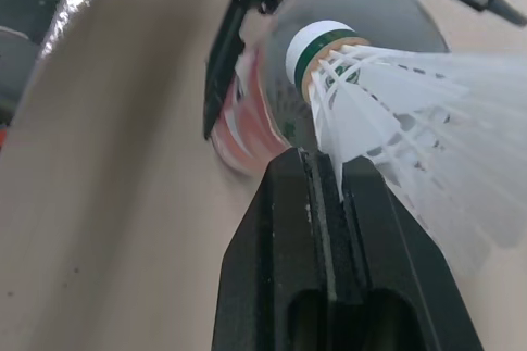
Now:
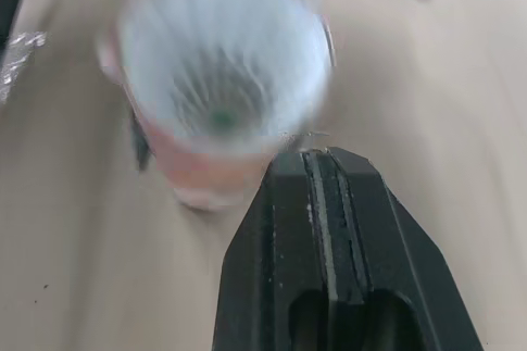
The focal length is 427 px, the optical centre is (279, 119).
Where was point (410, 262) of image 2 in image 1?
on the gripper
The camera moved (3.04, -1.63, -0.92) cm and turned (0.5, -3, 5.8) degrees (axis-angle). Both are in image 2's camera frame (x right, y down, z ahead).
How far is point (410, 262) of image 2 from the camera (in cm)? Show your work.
Match in image 1: it moves with the camera, so can't triangulate
Depth by eye: about 6.1 cm
